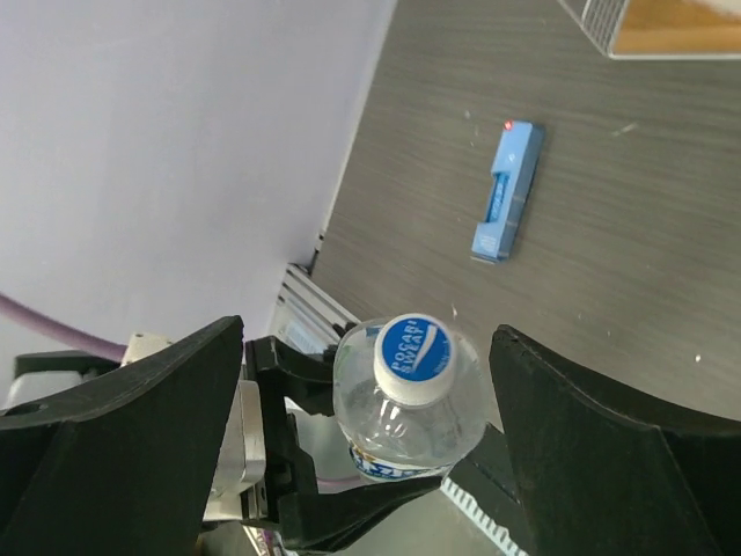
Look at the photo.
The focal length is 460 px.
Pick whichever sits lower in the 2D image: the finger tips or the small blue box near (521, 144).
The finger tips
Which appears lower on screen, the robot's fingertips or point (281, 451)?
Point (281, 451)
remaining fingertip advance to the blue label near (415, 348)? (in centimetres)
0.6 centimetres
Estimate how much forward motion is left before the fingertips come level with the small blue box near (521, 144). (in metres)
0.371 metres
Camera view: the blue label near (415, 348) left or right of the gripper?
Right
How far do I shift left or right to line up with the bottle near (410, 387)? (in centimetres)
1.7 centimetres right
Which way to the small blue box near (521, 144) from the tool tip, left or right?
Right
